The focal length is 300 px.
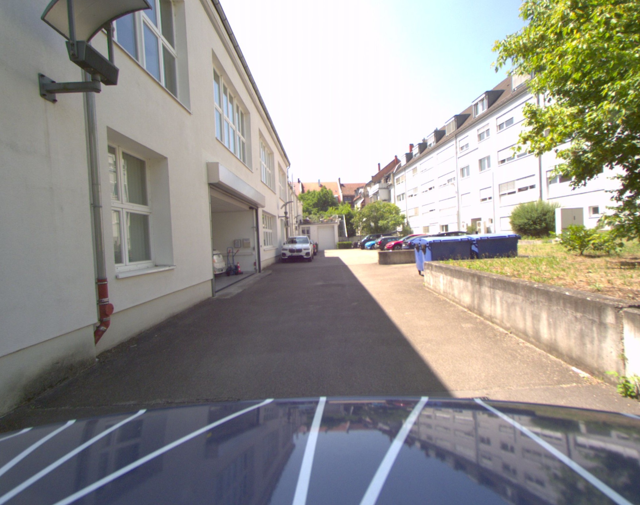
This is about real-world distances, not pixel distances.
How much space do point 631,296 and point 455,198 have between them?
3461 centimetres

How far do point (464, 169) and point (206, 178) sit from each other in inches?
1307

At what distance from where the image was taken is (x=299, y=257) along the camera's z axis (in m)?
19.0

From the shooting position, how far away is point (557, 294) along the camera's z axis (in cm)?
398

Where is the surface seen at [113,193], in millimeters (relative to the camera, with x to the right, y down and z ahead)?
(-3611, -1022, 5242)

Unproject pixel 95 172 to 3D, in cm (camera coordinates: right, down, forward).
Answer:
(-322, -115, 432)

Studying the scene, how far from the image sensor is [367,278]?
11963 mm

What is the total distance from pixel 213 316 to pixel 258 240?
8102mm

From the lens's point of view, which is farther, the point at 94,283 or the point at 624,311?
the point at 94,283

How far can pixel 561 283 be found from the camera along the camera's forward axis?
4.77 meters

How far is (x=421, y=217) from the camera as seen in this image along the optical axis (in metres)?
44.9

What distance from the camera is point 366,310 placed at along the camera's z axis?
6.74 m

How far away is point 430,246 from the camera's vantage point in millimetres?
8131

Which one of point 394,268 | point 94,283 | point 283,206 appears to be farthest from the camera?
point 283,206

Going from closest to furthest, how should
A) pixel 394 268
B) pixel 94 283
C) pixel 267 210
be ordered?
pixel 94 283, pixel 394 268, pixel 267 210

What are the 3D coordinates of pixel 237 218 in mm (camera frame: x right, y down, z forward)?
(-4030, -1666, 14543)

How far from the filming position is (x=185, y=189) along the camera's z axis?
7.00 metres

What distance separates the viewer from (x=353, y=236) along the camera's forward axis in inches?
2166

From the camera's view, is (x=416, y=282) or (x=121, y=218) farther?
(x=416, y=282)

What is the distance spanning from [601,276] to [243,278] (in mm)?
12489

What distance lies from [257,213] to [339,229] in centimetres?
3560

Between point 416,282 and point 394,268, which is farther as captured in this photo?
point 394,268

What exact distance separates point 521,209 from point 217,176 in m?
19.1
